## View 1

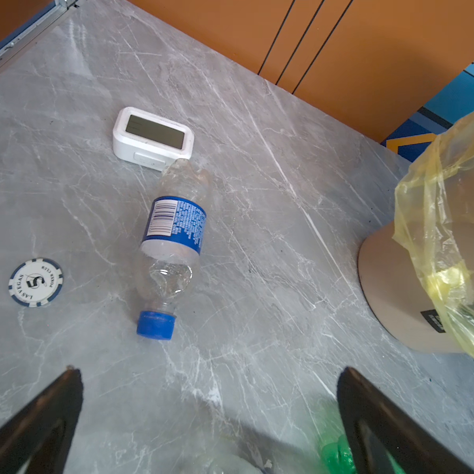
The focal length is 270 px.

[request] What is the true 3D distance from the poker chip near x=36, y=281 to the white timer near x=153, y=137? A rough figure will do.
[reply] It's about 18 centimetres.
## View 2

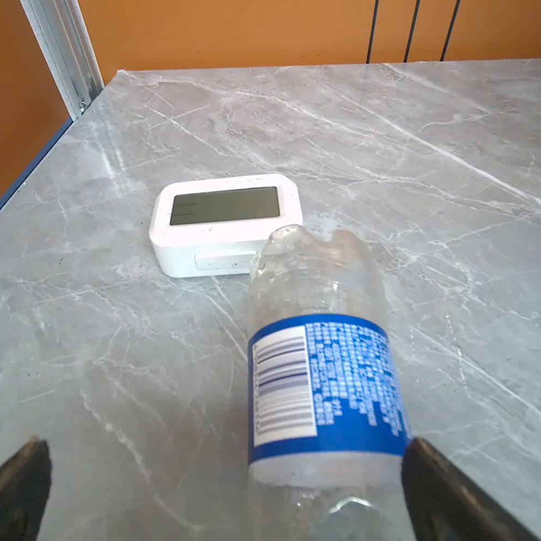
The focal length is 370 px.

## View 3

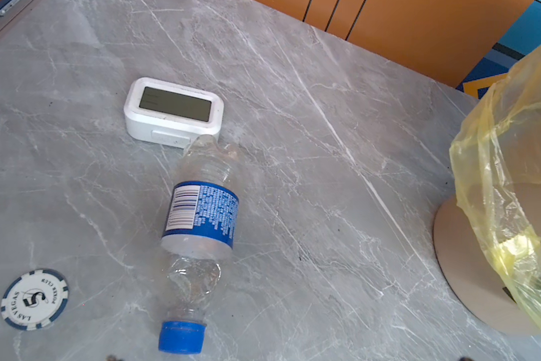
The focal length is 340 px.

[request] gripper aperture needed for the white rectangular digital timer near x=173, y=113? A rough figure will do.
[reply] The white rectangular digital timer near x=173, y=113: about 6 centimetres.
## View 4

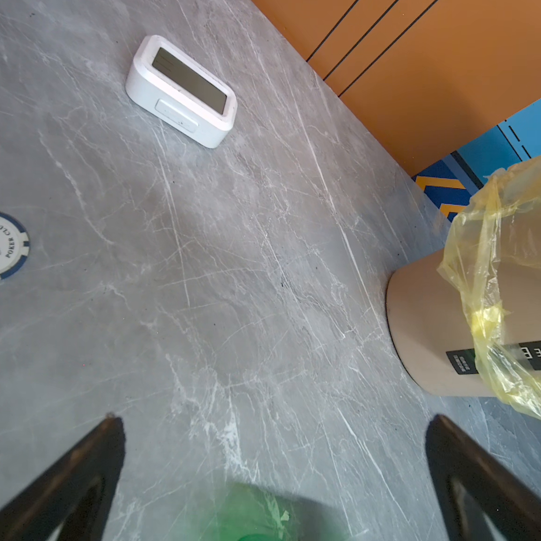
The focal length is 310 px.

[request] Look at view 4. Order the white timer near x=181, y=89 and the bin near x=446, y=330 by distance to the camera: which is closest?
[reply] The white timer is closer.
